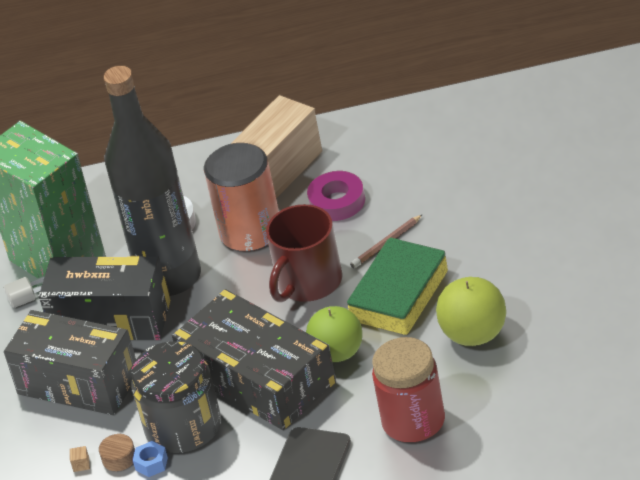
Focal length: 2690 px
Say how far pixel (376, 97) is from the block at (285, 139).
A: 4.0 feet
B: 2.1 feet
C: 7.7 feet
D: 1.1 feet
A
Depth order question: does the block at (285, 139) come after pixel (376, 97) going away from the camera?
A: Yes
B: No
B
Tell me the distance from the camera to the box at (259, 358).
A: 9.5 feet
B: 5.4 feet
A
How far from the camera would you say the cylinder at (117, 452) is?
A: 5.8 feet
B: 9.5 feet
B
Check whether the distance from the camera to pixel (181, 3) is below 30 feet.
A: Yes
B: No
A
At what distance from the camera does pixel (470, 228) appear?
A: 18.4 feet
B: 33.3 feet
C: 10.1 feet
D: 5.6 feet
C
